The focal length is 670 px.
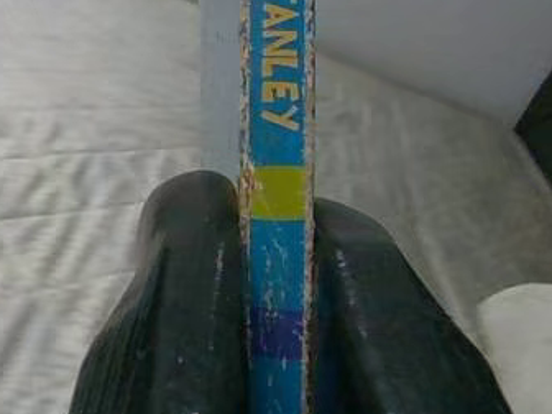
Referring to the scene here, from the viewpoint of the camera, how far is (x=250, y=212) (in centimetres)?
7.2

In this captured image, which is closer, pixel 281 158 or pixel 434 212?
pixel 281 158

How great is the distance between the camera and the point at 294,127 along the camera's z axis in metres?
0.073

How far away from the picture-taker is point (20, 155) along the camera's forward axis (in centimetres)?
69.9

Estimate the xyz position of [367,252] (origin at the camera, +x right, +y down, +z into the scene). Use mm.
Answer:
(10, 5, 74)

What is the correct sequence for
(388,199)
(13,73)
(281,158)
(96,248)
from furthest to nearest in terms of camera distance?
1. (388,199)
2. (13,73)
3. (96,248)
4. (281,158)

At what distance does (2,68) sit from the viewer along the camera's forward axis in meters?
0.819

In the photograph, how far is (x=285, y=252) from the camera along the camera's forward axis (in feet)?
0.234

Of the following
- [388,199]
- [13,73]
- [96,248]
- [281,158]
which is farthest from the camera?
[388,199]

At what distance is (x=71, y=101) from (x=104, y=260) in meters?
0.285

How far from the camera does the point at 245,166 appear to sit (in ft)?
0.241

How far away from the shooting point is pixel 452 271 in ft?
2.928

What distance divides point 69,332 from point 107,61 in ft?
1.673

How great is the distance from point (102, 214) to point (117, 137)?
15.5 centimetres

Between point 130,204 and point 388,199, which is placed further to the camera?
point 388,199

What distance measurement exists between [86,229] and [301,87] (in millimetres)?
611

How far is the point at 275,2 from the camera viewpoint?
75 millimetres

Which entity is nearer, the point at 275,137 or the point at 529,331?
the point at 275,137

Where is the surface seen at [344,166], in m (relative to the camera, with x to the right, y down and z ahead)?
(0.098, -0.059, 0.995)

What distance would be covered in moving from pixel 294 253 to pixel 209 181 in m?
0.019

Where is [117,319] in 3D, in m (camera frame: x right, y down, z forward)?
(-0.017, 0.012, 0.069)

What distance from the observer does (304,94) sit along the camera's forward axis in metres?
0.074

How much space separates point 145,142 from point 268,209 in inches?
30.34
